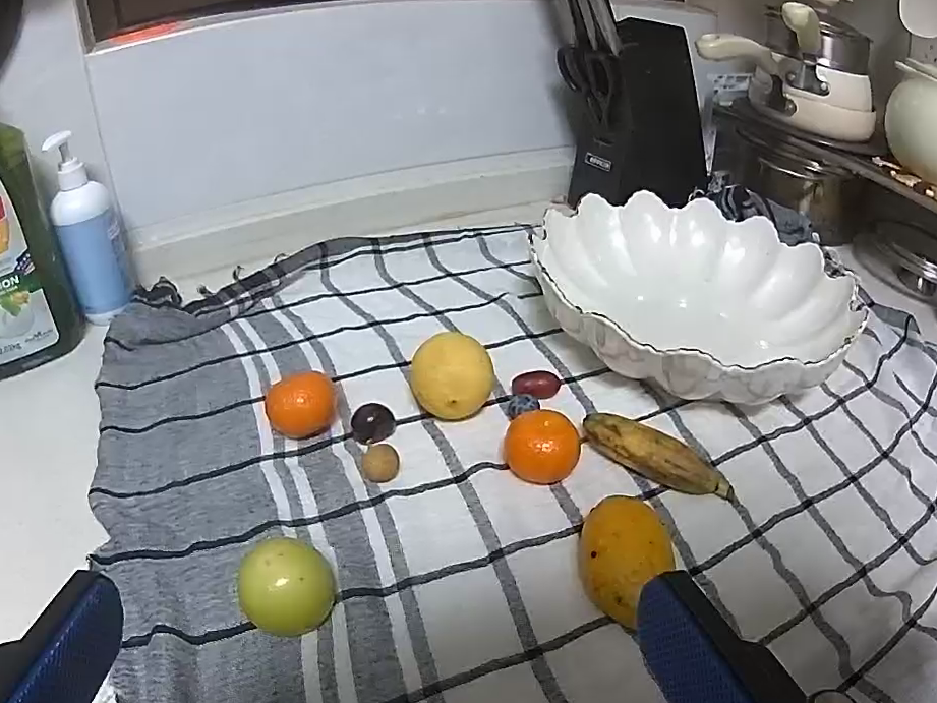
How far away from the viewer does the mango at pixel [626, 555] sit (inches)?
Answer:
Approximately 11.1 in.
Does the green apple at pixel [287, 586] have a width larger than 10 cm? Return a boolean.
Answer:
false
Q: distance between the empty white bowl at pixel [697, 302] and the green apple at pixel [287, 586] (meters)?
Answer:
Roughly 0.442 m.
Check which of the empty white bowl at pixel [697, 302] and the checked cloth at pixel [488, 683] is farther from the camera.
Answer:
The empty white bowl sits farther back.
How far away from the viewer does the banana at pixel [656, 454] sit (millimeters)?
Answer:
Depth: 349 mm.
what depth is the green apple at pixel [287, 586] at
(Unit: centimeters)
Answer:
Its depth is about 28.4 cm.
